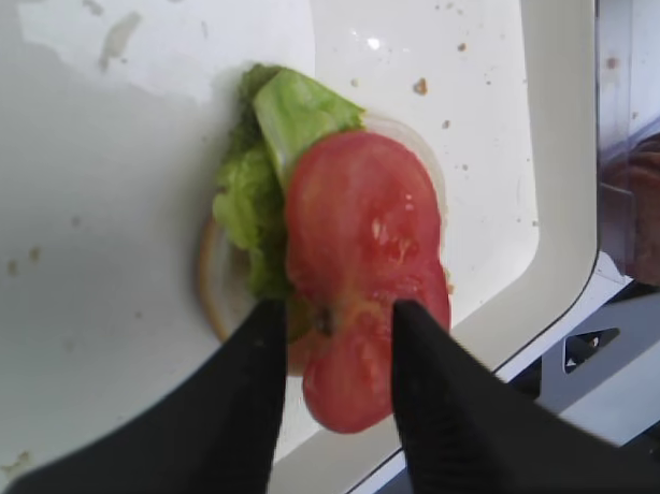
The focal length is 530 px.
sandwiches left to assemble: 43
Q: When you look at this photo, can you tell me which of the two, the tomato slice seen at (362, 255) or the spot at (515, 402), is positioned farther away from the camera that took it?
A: Farther: the tomato slice seen at (362, 255)
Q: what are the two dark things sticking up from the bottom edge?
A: those are the gripper's fingers.
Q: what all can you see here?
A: there are red tomato slices, green lettuce, a round pale piece under them, a white surface with crumbs, and dark gripper fingers.
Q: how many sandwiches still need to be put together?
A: 43 sandwiches
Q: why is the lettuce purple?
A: it's not purple, it's green
